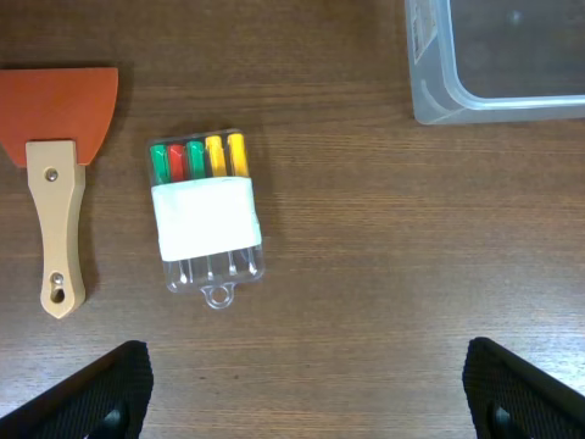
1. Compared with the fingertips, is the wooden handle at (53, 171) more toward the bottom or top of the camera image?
top
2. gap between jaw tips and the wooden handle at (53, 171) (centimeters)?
27.4
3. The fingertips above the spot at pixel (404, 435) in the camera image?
yes
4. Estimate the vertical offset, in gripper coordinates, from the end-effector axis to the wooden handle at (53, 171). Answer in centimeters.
down 2.1
